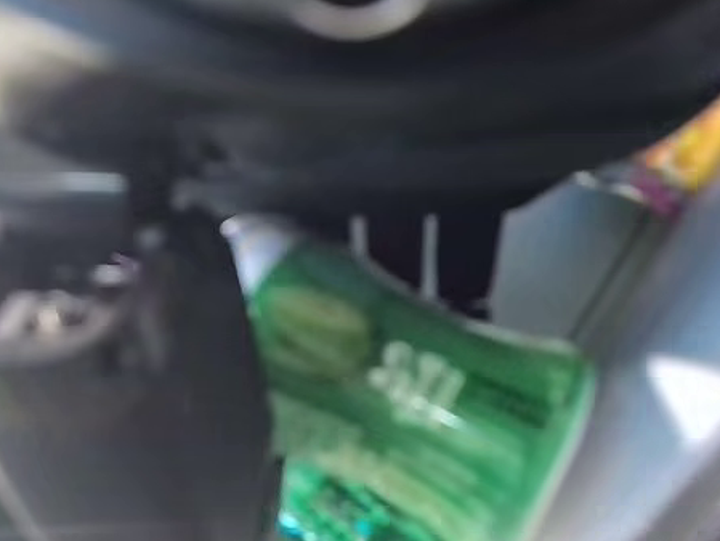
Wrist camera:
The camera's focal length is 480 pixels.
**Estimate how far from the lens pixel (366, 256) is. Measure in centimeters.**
8.9 centimeters

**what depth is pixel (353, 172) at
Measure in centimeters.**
6.2 centimeters

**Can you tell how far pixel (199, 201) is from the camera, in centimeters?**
6.5 centimeters

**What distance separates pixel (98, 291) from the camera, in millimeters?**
54 millimeters

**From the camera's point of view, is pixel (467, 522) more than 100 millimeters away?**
no

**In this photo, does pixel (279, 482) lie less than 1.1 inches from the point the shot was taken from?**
no

